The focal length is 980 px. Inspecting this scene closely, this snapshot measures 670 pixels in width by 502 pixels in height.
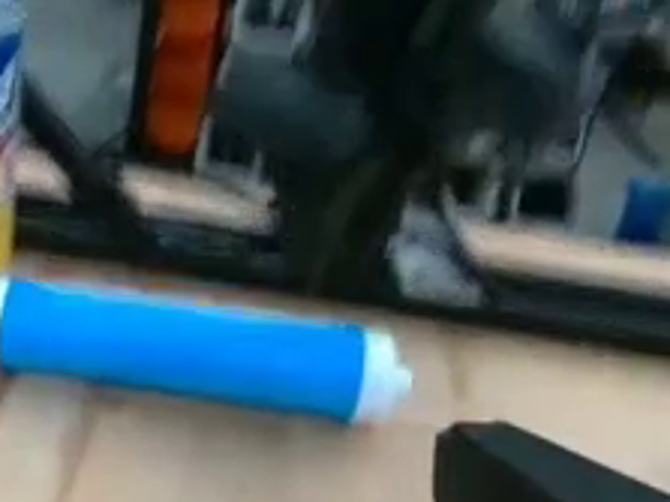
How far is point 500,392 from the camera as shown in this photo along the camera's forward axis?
581mm

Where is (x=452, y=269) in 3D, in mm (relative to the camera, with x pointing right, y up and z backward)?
(72, -12, -670)

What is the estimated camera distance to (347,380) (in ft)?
1.618

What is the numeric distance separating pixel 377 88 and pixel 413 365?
0.238 metres

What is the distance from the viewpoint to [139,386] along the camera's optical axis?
494 millimetres

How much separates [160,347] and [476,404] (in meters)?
0.185

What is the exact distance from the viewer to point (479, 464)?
0.098 m

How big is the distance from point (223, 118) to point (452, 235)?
33.6 cm

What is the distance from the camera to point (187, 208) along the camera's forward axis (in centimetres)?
69.1

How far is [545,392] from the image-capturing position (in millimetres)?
591

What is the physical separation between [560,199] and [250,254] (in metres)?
1.875

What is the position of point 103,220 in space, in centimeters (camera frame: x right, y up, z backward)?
(-14.8, 2.0, -61.6)

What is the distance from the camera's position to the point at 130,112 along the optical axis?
2.941m

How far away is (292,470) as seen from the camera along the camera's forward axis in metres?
0.472

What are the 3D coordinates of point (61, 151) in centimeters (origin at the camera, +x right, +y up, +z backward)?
(-16.9, 6.2, -59.1)

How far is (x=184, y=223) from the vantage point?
0.659 m

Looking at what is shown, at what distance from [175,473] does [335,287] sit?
8.41 inches
